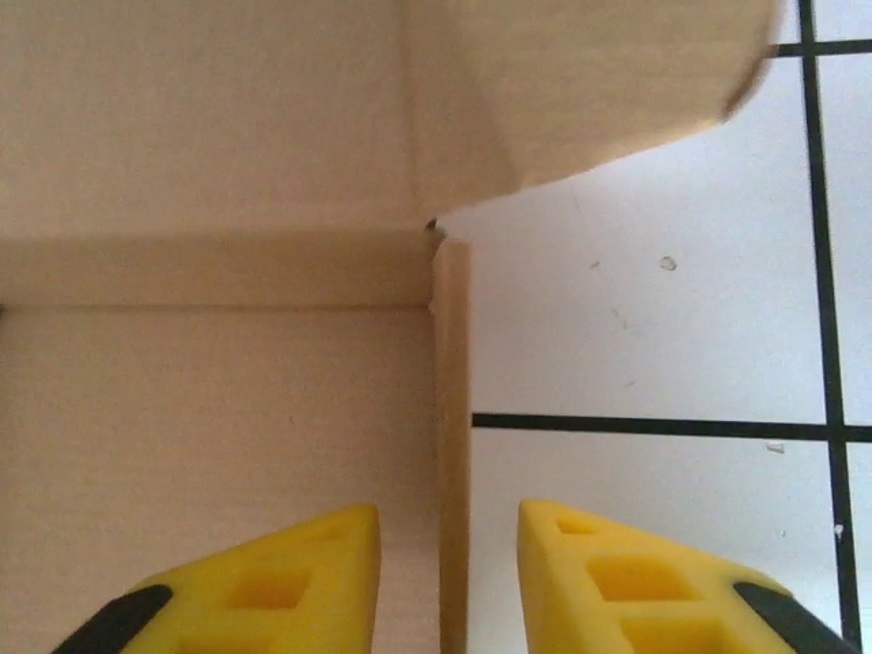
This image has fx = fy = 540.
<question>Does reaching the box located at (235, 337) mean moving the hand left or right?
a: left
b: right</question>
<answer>a: left</answer>
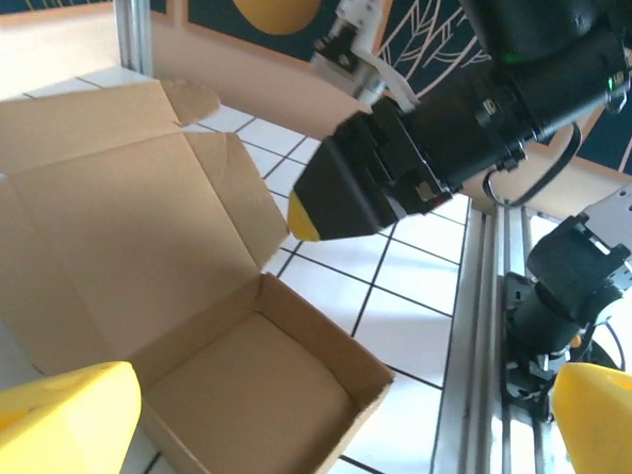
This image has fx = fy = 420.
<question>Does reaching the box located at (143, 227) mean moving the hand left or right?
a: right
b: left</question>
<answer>b: left</answer>
